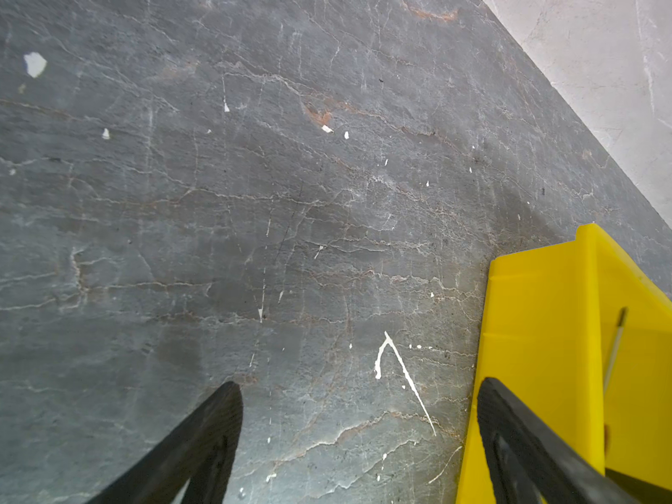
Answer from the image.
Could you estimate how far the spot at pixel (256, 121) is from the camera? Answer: Estimated at 0.161 metres.
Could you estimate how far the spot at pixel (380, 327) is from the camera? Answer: Estimated at 0.171 metres.
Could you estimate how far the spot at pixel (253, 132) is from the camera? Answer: Estimated at 0.159 metres.
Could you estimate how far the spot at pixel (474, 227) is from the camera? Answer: Estimated at 0.225 metres.
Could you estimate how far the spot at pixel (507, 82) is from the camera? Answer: Estimated at 0.295 metres.
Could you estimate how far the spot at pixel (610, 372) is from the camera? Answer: Estimated at 0.246 metres.
